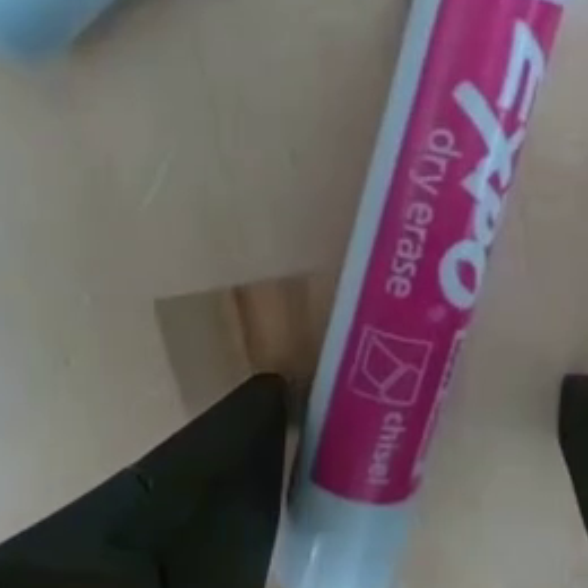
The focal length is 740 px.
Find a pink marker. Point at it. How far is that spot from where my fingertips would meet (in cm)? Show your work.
Where the fingertips would meet: at (426, 396), depth ≈ 10.9 cm
Pink marker: at (442, 245), depth ≈ 8.7 cm
Ahead = object depth − fingertip depth = 8.7 − 10.9 = -2.2 cm
Right of the fingertips ≈ 0.0 cm
Down from the fingertips ≈ -2.2 cm
Straight-line distance = √(ahead² + right² + down²) = √((-2.2)² + 0.0² + (-2.2)²) = 3.1 cm
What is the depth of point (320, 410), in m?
0.096
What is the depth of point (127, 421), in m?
0.110
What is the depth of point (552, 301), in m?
0.102
